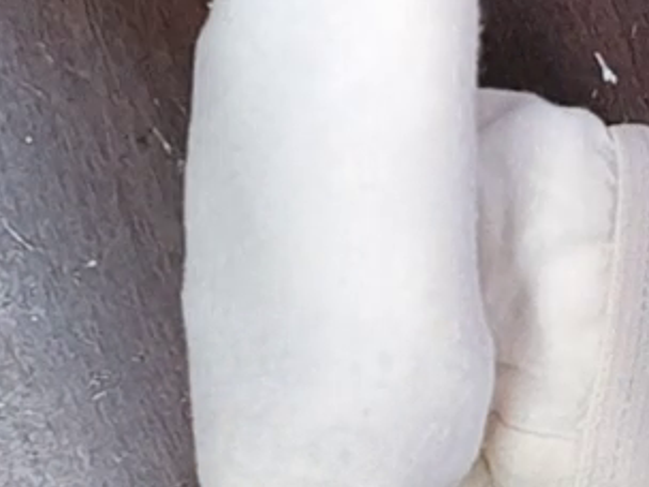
lens-to-surface at <374, 112> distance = 6.7 cm
dist the surface at <13, 142> to the surface at <302, 88> = 6.2 cm
Distance (the surface at <577, 449>, the surface at <532, 120>) = 4.3 cm
the surface at <302, 88> camera range = 6.9 cm
the surface at <509, 462> ↔ the surface at <611, 268> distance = 2.8 cm
the surface at <532, 120> camera depth = 8.9 cm
